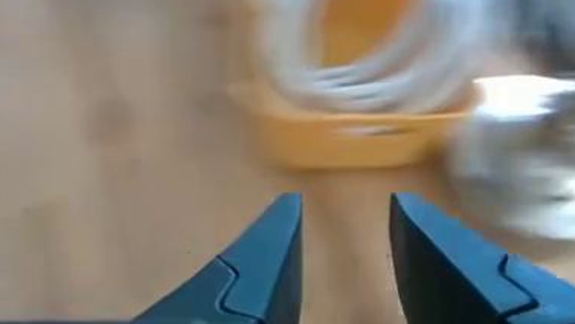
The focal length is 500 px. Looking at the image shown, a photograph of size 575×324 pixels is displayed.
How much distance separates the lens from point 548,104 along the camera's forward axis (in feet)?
0.895

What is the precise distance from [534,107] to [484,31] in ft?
0.176

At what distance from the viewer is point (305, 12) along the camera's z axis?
34.1cm

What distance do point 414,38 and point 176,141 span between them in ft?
0.539

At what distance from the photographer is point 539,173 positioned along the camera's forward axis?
292 millimetres

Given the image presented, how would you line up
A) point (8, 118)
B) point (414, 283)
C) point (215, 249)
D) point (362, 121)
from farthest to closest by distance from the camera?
point (8, 118) > point (215, 249) > point (362, 121) > point (414, 283)

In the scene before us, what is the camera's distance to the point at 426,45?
0.272 meters

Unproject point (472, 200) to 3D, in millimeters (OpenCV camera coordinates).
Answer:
(116, 24, 308)

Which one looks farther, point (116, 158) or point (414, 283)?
point (116, 158)

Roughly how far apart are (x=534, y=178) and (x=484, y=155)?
0.032 meters

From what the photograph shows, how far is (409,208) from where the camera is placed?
9.5 cm

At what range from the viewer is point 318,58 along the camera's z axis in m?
0.374

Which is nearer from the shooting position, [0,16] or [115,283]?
[115,283]

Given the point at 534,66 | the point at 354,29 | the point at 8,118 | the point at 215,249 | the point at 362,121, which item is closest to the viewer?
the point at 362,121

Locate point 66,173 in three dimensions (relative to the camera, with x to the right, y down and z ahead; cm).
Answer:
(-13.4, 0.7, 31.0)

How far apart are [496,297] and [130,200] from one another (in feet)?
0.891

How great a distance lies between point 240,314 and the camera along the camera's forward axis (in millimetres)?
60

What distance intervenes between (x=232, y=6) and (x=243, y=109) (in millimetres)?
102

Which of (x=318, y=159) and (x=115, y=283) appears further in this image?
(x=318, y=159)

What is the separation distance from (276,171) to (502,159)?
142 millimetres

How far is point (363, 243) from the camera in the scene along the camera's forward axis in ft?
1.018

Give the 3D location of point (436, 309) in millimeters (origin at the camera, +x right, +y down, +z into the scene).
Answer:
(24, 23, 79)

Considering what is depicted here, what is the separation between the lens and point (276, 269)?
7.2 cm
